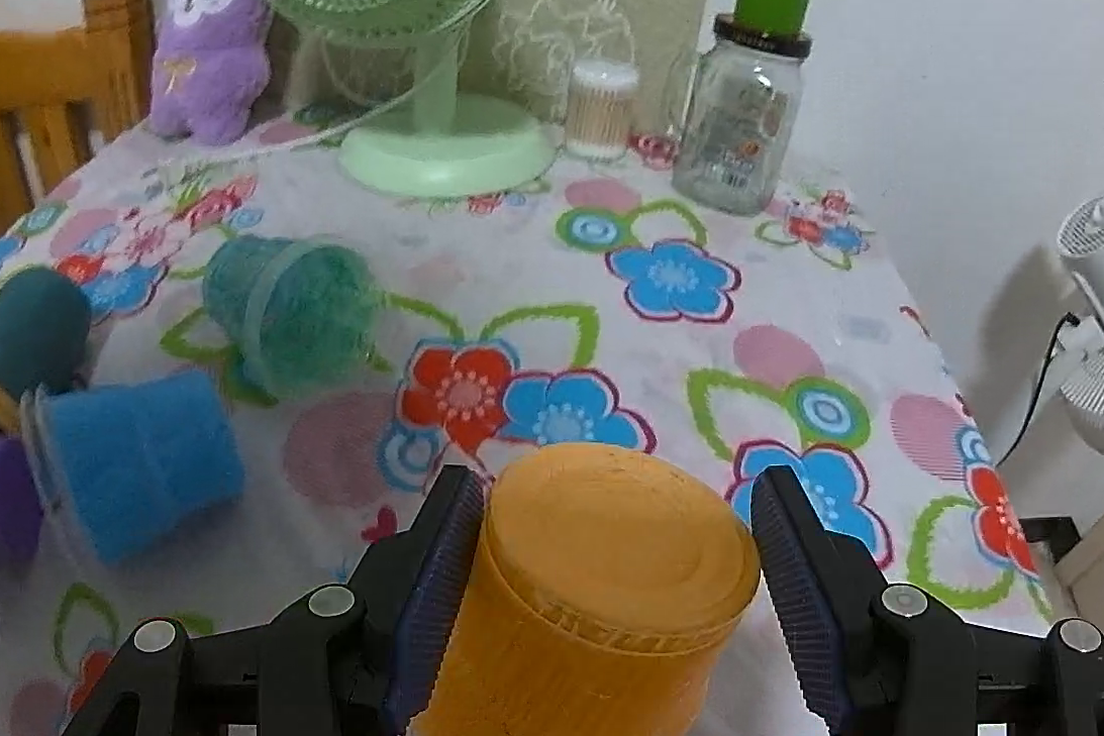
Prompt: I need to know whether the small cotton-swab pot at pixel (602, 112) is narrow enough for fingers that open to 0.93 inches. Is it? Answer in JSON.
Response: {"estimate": false}

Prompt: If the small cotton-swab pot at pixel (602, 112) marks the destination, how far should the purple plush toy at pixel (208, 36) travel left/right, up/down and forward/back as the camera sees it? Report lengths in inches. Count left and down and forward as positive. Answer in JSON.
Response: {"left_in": -13, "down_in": 3, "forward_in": 3}

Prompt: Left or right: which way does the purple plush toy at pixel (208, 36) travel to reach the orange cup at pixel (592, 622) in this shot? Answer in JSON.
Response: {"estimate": "right"}

